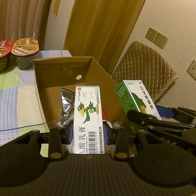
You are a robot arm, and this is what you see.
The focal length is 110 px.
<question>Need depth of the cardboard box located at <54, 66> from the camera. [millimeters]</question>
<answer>around 340 millimeters</answer>
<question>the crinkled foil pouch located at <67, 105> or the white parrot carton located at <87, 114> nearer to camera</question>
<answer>the white parrot carton</answer>
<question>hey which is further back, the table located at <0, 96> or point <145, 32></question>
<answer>point <145, 32></answer>
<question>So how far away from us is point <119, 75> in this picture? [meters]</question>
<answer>around 0.863 meters</answer>
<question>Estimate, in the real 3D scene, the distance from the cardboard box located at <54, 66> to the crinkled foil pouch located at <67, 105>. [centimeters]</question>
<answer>around 13.5 centimeters</answer>
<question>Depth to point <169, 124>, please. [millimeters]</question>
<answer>around 113 millimeters</answer>
